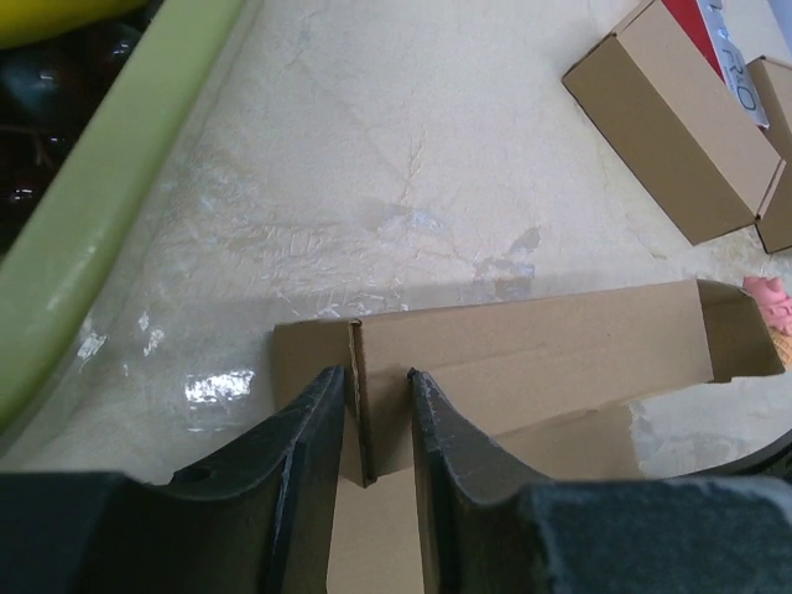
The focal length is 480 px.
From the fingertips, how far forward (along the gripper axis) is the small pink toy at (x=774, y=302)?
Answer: about 6.5 inches
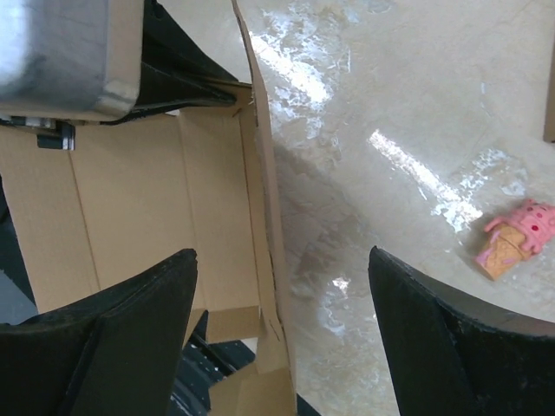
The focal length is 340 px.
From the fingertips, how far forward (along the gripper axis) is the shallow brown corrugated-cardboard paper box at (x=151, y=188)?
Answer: about 4.2 inches
